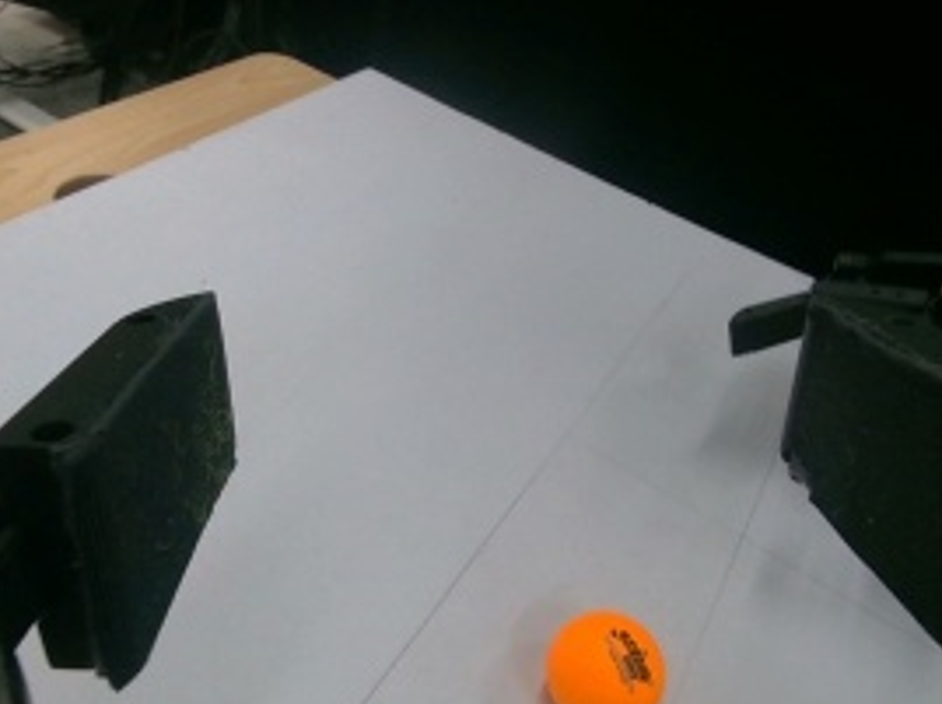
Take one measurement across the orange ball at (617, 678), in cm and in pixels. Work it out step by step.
Real span ≈ 3.9 cm
Endpoints: (551, 645), (661, 700)
Span in the image = √((661 - 551)² + (700 - 645)²) = 123 px
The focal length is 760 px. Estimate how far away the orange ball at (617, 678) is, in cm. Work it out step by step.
Distance from the camera = focal length · real span / span in the image = 760 · 3.9 / 123 = 24.1 cm
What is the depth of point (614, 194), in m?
0.55
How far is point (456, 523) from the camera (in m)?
0.32
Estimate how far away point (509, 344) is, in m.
0.41
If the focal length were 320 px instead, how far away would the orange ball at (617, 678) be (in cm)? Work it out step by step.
Distance from the camera = focal length · real span / span in the image = 320 · 3.9 / 123 = 10.1 cm
